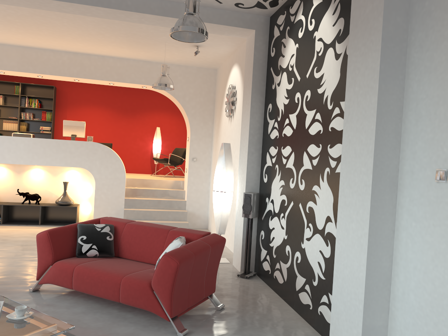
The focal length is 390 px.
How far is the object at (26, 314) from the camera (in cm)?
280.7
